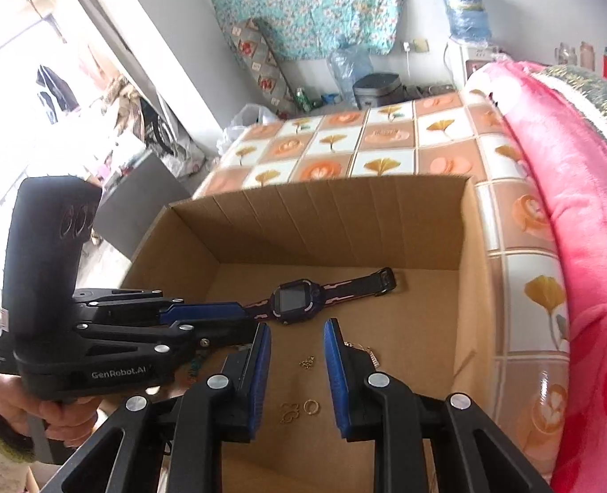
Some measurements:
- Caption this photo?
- Gripper reaching into a cardboard box
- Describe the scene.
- An open cardboard box holds a dark smartwatch and a few small metallic pieces, with black and blue gripper parts reaching over it. Behind it is a surface covered in a checked pattern of leaves and cups, with a bright pink blanket to the right. Water bottles and a floral cloth are visible at the back of the room.
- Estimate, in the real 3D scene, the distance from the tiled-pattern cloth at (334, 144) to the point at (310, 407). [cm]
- 40.0 cm
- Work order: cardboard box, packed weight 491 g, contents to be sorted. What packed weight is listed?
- The listed packed weight is 491 g.
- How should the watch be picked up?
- Gently by the strap, avoiding the screen
